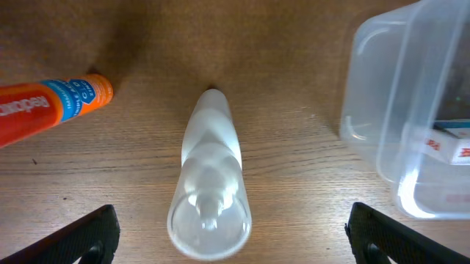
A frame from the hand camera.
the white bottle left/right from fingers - Left: 8 millimeters
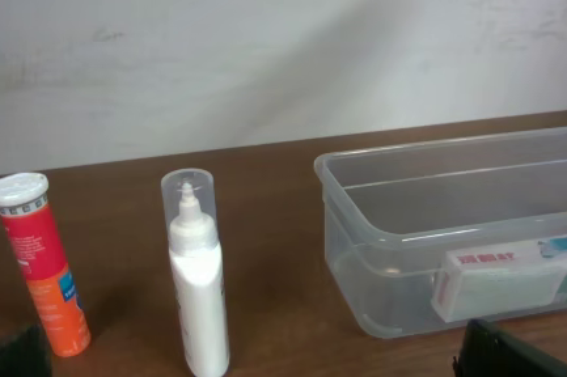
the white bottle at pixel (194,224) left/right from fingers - Left: 35 millimeters
